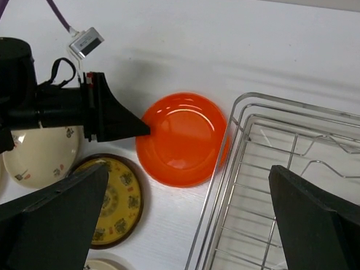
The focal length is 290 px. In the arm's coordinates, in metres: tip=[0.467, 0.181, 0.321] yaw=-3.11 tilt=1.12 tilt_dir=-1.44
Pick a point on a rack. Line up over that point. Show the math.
Rack: at (308, 144)
Spot straight below the gripper: (233, 193)
Error right in the picture ≈ 0.111 m
Error up in the picture ≈ 0.071 m
Picture right, in the arm's axes = (cos(yaw), sin(yaw)) = (cos(-3.11), sin(-3.11)) = (-1.000, -0.032)
Picture up, in the arm's axes = (-sin(yaw), cos(yaw)) = (0.032, -1.000)
Move = error right × picture right + error up × picture up = 0.111 × (-1.000, -0.032) + 0.071 × (0.032, -1.000) = (-0.109, -0.075) m
Goal = tip + move = (0.467, 0.181) + (-0.109, -0.075) = (0.358, 0.106) m
Length of the move = √((-0.109)² + (-0.075)²) = 0.132 m
Lined up before moving (within 0.02 m)? 0.132 ≥ 0.02, so no
